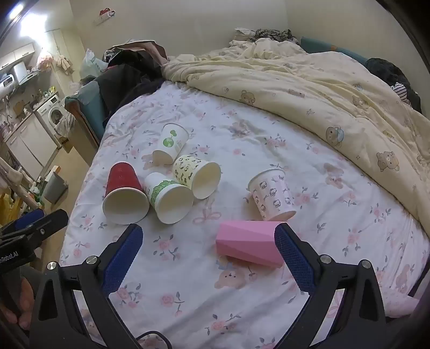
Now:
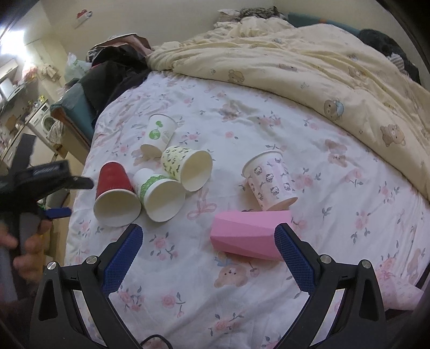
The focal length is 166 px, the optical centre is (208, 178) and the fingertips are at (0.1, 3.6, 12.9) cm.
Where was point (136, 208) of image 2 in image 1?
[143, 208]
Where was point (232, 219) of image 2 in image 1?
[238, 226]
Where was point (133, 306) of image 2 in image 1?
[130, 303]
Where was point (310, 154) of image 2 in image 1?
[310, 175]
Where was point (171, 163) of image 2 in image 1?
[183, 171]
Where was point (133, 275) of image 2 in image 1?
[133, 273]
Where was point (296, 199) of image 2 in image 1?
[295, 213]
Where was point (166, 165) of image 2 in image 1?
[178, 172]
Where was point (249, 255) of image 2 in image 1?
[249, 260]
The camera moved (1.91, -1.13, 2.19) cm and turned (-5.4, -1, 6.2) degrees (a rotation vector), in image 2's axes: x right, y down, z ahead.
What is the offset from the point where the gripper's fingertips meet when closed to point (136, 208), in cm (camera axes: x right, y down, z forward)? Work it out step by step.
In image 1: (143, 208)
Lens distortion: too large to triangulate
Depth by eye ≈ 27.0 cm
Right of the camera ≈ -12.7 cm
Down from the camera ≈ 5.2 cm
Offset = (right, down, depth) − fingertips = (-12.7, 5.2, 27.0) − (0.1, 3.6, 12.9) = (-12.8, 1.6, 14.1) cm
If I closed now, would that point be between the fingertips? no
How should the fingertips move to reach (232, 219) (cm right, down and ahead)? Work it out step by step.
In image 1: (238, 226)
Lens distortion: small
With the camera's turn undone = (238, 226) rotated by (5.4, 1, -6.2) degrees = (244, 206)
Disparity in y = 206 − 219 = -13 px
Pixels from centre = 206 − 178 = 28 px
Depth = (focal length × move down − pixels from centre × move ahead) / disparity = (166 × (-1.13) − 28 × 2.19) / (-13) = (-187.58 − 61.32) / (-13) = -248.9 / (-13) = 19.1 cm
Right of the camera ≈ 2.9 cm
Down from the camera ≈ 4.9 cm
Offset = (right, down, depth) − fingertips = (2.9, 4.9, 19.1) − (0.1, 3.6, 12.9) = (2.8, 1.3, 6.2) cm
If I closed now, would that point be between the fingertips? no
